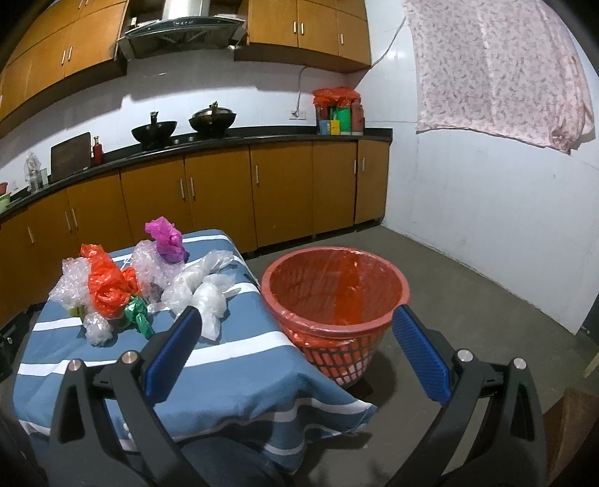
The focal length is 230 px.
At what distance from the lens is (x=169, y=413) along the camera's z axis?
177 millimetres

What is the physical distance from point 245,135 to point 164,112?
26.81 inches

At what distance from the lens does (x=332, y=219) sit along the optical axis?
5.512 ft

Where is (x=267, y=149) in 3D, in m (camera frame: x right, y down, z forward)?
(-0.178, -0.558, 1.260)

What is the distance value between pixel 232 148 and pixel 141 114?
906 millimetres

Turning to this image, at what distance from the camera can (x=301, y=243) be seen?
1.680 meters

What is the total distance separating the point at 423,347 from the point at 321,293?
50.4 cm

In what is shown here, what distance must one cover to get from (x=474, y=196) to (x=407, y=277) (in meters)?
0.716

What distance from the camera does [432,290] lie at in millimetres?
1126

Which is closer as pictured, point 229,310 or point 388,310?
point 229,310

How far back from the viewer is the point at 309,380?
25.4 cm

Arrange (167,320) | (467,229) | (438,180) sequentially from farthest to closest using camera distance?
(438,180) > (467,229) > (167,320)

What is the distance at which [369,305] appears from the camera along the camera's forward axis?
0.518 meters

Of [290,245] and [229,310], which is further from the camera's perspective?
[290,245]

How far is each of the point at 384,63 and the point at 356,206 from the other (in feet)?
4.298

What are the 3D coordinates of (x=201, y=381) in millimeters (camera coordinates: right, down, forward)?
(-118, 165, 226)

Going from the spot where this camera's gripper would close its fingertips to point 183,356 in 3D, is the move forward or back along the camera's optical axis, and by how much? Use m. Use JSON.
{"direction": "back", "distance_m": 0.046}

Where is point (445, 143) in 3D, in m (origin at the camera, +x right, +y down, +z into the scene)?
(1.013, -0.695, 1.233)

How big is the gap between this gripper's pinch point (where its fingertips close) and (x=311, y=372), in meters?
0.183

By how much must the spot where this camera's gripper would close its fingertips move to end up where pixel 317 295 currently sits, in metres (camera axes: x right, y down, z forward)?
(0.048, 0.092, 0.447)

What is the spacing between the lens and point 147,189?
1.020m

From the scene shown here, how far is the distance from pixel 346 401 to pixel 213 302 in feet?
0.824

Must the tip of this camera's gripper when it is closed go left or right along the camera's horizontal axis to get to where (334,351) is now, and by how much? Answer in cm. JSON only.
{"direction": "right", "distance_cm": 5.4}

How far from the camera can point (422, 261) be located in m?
1.413

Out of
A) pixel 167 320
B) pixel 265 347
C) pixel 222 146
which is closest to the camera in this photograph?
pixel 265 347

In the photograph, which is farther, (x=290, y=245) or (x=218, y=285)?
(x=290, y=245)

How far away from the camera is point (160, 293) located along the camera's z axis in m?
0.331
